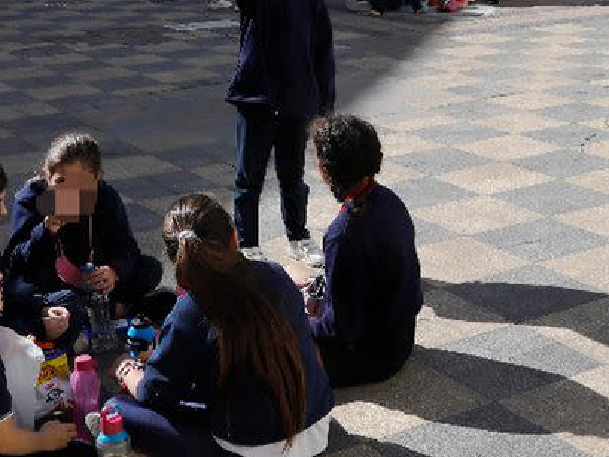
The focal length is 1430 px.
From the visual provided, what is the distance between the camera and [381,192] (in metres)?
5.12

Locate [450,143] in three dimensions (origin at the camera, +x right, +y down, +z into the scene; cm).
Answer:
(89, -52, 876)

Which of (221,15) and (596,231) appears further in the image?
(221,15)

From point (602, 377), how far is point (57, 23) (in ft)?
33.0

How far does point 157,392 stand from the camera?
4358 mm

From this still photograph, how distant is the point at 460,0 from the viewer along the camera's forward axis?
14.6 metres

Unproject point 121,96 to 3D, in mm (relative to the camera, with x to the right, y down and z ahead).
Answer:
(-1337, -967, 10420)

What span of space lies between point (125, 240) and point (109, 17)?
369 inches

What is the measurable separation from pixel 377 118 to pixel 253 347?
18.3ft

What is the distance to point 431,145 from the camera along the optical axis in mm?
8731

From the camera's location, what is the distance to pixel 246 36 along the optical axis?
6.39 meters

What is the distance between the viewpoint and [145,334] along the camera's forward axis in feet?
17.5

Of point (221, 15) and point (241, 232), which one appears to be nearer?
point (241, 232)

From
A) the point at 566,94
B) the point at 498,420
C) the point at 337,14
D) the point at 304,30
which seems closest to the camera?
the point at 498,420

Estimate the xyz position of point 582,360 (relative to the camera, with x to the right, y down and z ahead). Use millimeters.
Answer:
(1026, 488, 5328)

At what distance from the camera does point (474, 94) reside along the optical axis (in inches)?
406

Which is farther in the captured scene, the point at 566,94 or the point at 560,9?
the point at 560,9

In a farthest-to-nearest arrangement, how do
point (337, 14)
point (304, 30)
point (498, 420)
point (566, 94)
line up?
point (337, 14) → point (566, 94) → point (304, 30) → point (498, 420)

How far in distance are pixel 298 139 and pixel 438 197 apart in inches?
52.0

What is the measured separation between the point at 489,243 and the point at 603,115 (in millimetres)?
2982

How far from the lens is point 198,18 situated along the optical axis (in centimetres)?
1438

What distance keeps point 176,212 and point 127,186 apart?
3638mm

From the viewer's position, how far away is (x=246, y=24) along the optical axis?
21.0 feet
